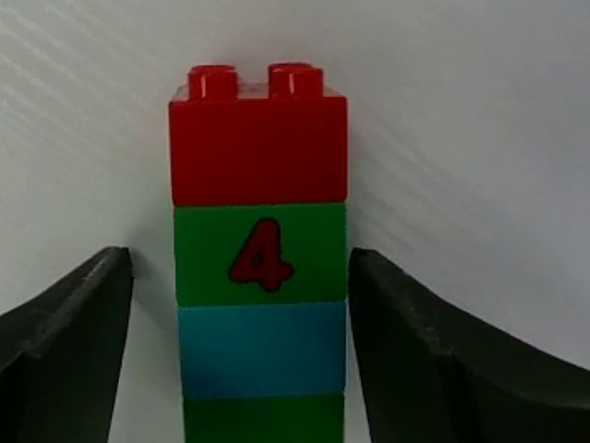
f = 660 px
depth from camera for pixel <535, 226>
16.0 centimeters.
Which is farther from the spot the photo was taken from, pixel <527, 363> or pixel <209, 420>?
Pixel <209, 420>.
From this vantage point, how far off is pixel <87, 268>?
12.9 centimeters.
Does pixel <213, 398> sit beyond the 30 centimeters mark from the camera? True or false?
False.
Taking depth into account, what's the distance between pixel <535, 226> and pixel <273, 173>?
7.4 centimeters.
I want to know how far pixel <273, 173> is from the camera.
11.8 centimeters.
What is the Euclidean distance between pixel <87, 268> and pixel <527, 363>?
8.2 centimeters.
